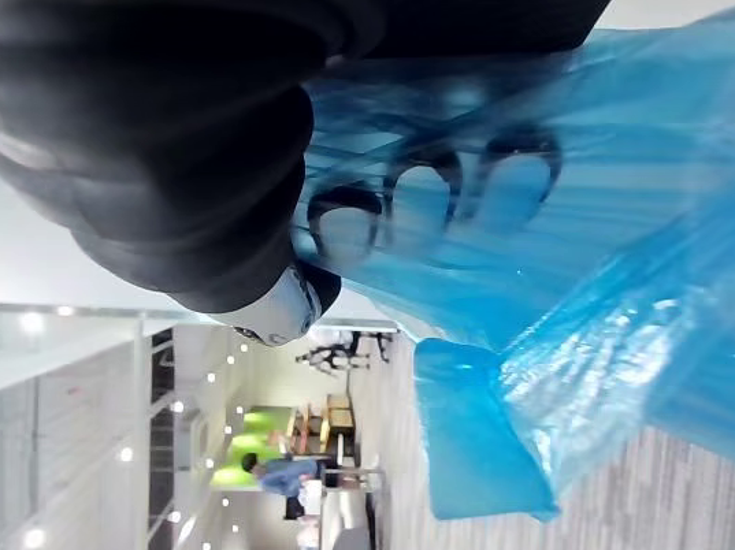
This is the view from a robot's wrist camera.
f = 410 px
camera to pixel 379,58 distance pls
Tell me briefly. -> The depth is 111 mm.
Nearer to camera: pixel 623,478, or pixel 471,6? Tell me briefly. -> The nearer one is pixel 471,6.
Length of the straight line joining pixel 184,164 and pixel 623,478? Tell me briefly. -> Somewhere around 1293 mm.
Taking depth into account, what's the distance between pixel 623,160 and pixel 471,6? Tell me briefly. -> My estimate is 82 mm.
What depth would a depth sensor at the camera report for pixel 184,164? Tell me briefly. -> Pixel 184,164 sits about 69 mm away.
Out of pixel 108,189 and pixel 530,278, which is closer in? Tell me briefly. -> Pixel 108,189 is nearer the lens.
